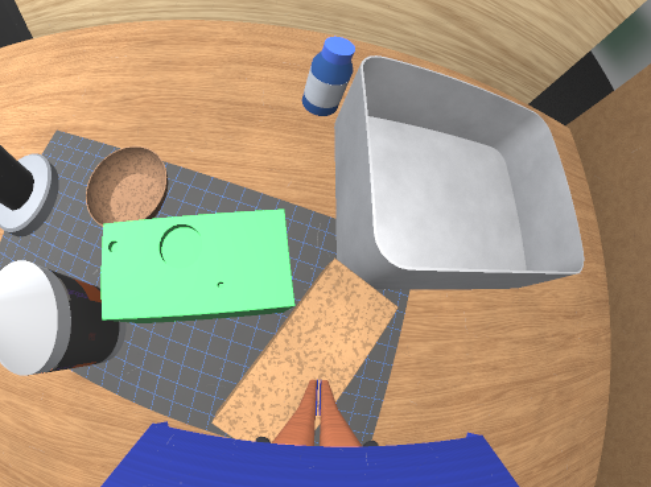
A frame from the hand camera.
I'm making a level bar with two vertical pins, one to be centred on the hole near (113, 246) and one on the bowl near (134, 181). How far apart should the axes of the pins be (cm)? Approximately 7 cm.
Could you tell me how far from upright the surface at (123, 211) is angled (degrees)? Approximately 90 degrees.
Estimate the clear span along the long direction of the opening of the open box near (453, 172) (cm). Approximately 25 cm.
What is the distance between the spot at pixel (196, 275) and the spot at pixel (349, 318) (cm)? Approximately 12 cm.
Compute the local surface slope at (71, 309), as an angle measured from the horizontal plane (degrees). Approximately 90 degrees.
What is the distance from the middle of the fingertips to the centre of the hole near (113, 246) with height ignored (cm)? Approximately 15 cm.
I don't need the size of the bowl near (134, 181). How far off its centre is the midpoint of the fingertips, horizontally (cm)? Approximately 21 cm.
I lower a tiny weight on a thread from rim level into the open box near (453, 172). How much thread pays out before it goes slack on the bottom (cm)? Approximately 9 cm.
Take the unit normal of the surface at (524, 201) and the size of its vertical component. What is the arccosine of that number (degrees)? Approximately 90 degrees.
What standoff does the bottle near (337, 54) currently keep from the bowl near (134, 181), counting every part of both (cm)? Approximately 16 cm.
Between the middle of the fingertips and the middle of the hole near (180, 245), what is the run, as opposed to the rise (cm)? Approximately 11 cm.
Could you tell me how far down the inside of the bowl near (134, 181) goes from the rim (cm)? Approximately 3 cm.
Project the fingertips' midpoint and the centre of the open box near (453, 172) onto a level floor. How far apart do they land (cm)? Approximately 24 cm.
